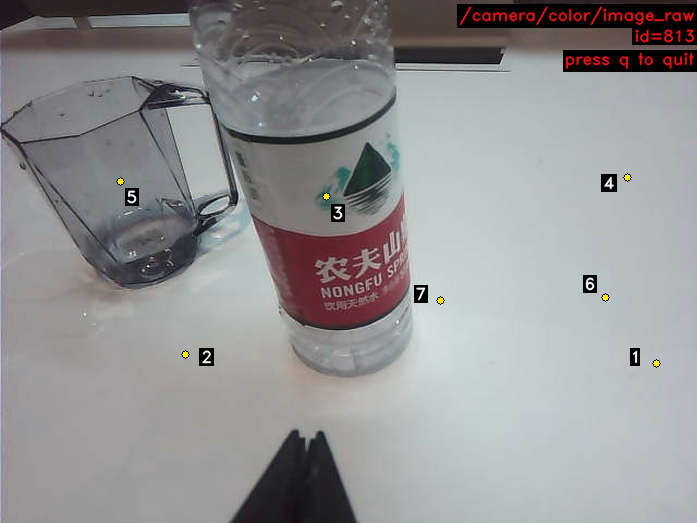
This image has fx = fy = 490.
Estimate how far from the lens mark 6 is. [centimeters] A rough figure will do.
About 26 centimetres
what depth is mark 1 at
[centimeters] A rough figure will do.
About 22 centimetres
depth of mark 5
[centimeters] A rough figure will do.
About 26 centimetres
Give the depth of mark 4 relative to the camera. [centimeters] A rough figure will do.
About 33 centimetres
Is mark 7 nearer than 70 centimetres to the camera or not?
Yes
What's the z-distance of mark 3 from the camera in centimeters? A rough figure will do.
About 17 centimetres
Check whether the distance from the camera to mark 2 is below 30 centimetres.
Yes
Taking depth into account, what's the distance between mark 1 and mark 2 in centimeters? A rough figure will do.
About 23 centimetres
